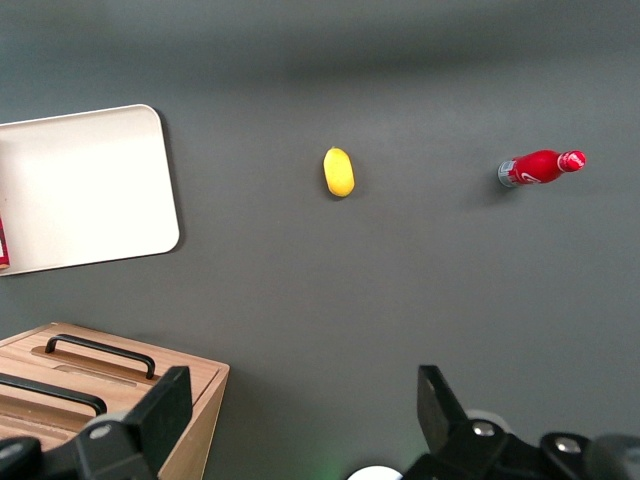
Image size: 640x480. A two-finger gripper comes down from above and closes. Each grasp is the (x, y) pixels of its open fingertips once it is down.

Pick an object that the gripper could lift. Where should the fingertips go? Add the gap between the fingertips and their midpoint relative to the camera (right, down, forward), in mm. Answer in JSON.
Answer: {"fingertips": [[319, 174], [356, 171]], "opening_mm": 65, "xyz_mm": [24, -118, 674]}

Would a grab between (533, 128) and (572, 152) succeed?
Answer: No

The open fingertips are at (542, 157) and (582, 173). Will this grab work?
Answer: Yes

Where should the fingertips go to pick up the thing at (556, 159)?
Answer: [[559, 146], [560, 179]]

